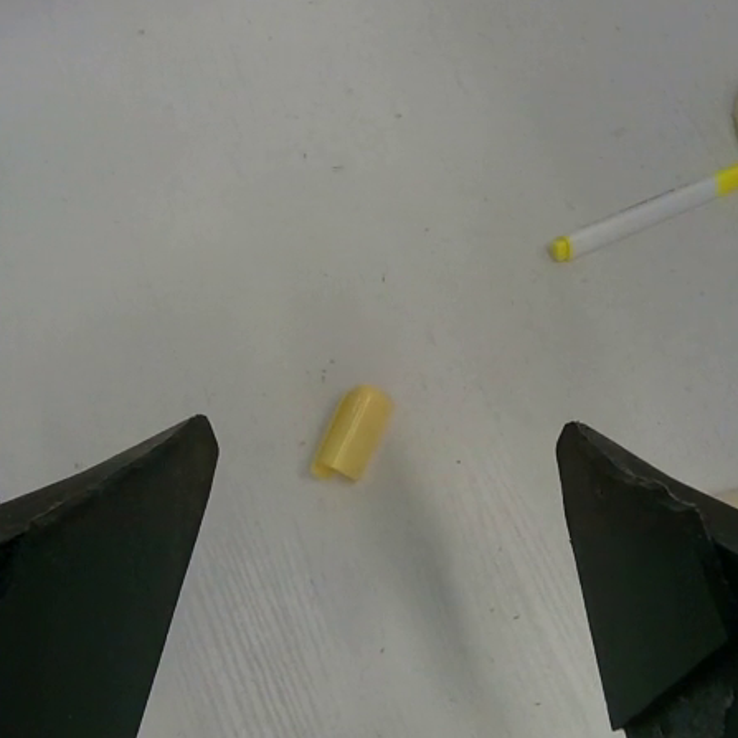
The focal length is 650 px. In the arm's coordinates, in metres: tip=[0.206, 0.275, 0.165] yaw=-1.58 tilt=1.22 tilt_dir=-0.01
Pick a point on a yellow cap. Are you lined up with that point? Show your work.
Yellow cap: pixel (350, 441)
Where the gripper would land, going straight down: (390, 509)
Error right in the image ~ -0.018 m
Error up in the image ~ 0.026 m
Image right, in the arm's axes = (cos(yaw), sin(yaw)) = (cos(-1.58), sin(-1.58)) = (-0.009, -1.000)
Image up, in the arm's axes = (-sin(yaw), cos(yaw)) = (1.000, -0.009)
Move = error right * image right + error up * image up = -0.018 * (-0.009, -1.000) + 0.026 * (1.000, -0.009) = (0.026, 0.018) m
Target = tip + move = (0.206, 0.275) + (0.026, 0.018) = (0.232, 0.293) m
Distance to move = sqrt(0.026**2 + 0.018**2) = 0.032 m
Lined up (within 0.02 m)? 0.032 >= 0.02, so no
